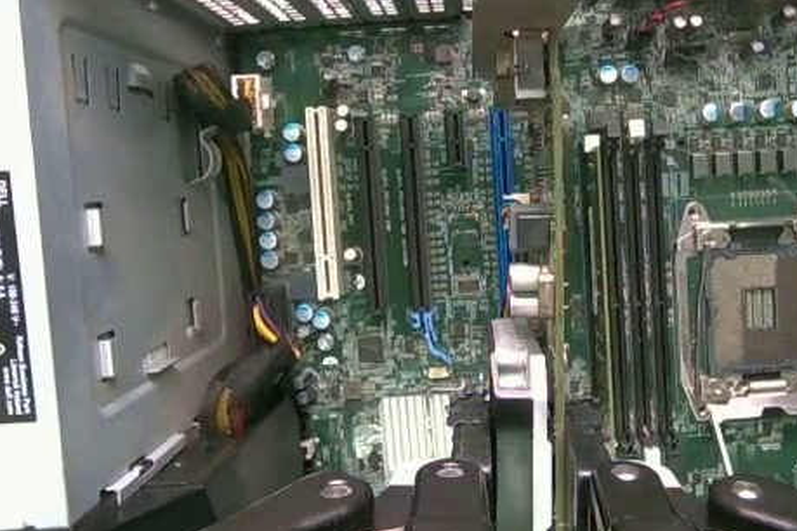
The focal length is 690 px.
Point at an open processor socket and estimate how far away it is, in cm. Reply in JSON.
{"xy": [761, 302], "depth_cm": 31.8}
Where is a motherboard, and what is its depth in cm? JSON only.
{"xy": [382, 242], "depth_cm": 31.3}
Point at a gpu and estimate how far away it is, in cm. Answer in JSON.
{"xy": [518, 389], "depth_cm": 13.8}
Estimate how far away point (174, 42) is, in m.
0.258
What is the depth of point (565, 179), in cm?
31.6
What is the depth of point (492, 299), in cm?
31.6
